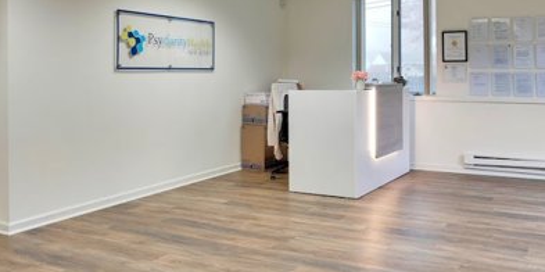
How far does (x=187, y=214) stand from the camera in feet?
16.8

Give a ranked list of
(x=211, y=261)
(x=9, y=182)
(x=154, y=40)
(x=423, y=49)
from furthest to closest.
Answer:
(x=423, y=49)
(x=154, y=40)
(x=9, y=182)
(x=211, y=261)

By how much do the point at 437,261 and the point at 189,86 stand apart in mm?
3585

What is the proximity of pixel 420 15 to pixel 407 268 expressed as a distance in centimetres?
428

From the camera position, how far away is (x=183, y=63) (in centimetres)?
624

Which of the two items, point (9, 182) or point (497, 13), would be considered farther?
point (497, 13)

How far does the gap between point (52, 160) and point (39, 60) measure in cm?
84

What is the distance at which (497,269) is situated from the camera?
355 cm

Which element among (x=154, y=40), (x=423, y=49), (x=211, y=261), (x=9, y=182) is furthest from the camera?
(x=423, y=49)

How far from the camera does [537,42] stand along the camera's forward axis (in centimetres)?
630

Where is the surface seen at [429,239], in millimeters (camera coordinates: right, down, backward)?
(1173, 765, -4218)

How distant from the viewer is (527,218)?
4.73m

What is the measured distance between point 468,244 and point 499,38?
11.0 ft

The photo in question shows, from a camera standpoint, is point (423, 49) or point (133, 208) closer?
point (133, 208)

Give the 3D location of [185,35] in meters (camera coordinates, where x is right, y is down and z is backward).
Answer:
(-0.95, -1.11, -6.22)

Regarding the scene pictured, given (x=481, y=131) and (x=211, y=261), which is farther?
(x=481, y=131)

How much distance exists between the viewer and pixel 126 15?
5.48 meters

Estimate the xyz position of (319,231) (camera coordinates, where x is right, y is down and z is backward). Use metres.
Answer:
(0.38, 0.74, -4.53)

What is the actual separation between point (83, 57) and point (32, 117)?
2.40ft

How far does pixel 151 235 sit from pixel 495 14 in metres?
4.64

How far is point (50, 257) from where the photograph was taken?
4.03 m

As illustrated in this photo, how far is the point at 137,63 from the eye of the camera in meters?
5.64

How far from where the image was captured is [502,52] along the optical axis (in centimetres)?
650
